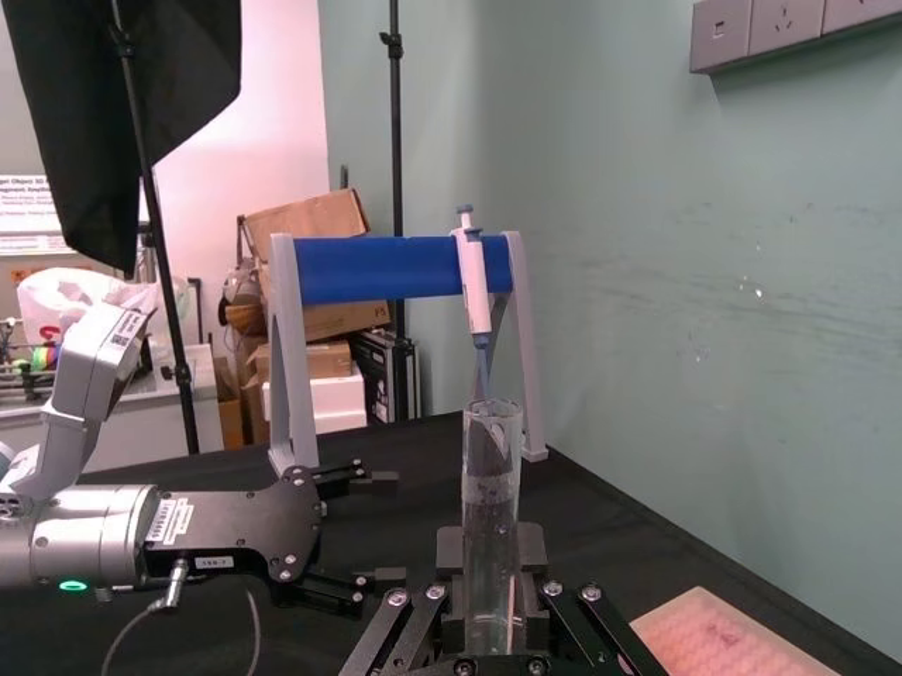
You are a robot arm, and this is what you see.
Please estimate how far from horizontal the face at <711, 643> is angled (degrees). 1
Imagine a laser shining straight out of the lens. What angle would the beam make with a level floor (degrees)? 13
